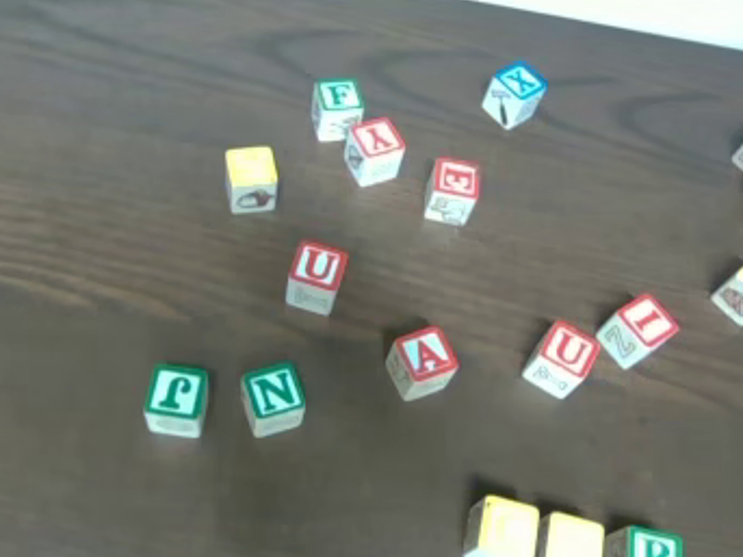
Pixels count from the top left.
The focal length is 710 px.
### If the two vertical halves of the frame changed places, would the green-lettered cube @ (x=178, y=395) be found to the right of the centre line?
yes

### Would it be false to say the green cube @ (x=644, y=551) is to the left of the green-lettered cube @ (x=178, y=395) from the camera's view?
yes

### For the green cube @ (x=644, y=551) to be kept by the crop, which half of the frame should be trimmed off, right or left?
left

